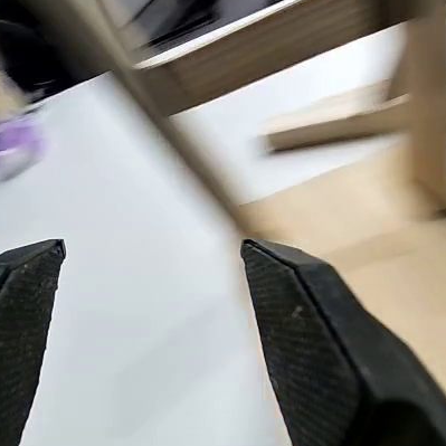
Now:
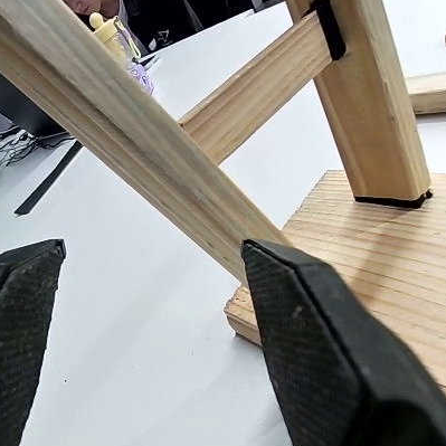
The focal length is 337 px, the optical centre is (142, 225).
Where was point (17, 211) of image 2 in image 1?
out of view
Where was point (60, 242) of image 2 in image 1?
on the gripper
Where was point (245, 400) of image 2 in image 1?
out of view
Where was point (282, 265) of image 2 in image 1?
on the gripper
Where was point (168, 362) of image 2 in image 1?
out of view
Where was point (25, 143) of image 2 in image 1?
out of view
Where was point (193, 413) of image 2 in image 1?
out of view
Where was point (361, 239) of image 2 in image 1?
hidden
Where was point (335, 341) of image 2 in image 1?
on the gripper
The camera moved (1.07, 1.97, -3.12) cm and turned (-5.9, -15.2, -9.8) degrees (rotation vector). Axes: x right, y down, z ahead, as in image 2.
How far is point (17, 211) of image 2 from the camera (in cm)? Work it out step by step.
In image 1: out of view, so can't triangulate
Depth ≈ 67.2 cm
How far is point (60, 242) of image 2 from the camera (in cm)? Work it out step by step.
In image 1: it moves with the camera, so can't triangulate
Depth ≈ 9.9 cm
